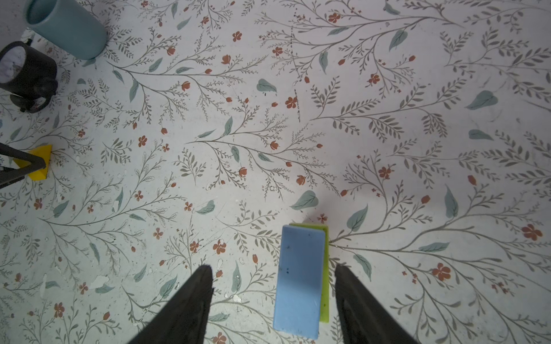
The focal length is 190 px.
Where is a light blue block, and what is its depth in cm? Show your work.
Location: (303, 241)
Edge pixels: (277, 280), (321, 284)
Apparent size = √((321 − 277)² + (284 − 280)²) = 44 px
True size ≈ 2.9 cm
Depth = focal length × true size / apparent size = 190 × 2.9 / 44 = 12.5 cm
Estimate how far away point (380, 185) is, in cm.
22.2
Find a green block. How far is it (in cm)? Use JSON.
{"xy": [324, 306], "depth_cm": 13.3}
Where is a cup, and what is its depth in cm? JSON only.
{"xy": [58, 19], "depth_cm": 29.1}
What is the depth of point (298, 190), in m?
0.239
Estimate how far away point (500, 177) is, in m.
0.201
